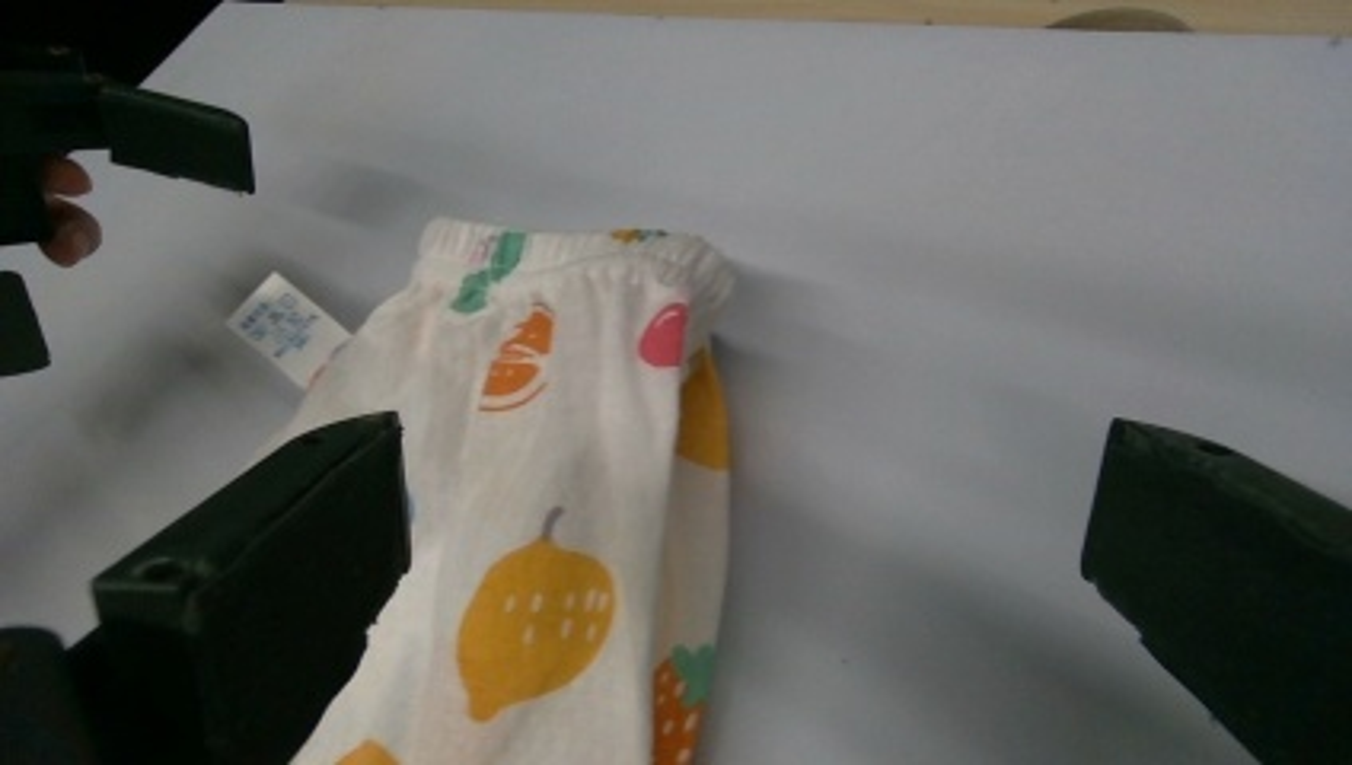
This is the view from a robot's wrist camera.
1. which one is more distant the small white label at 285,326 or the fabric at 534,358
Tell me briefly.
The small white label is the more distant one.
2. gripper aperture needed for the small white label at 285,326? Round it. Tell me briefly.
Around 3 cm across.
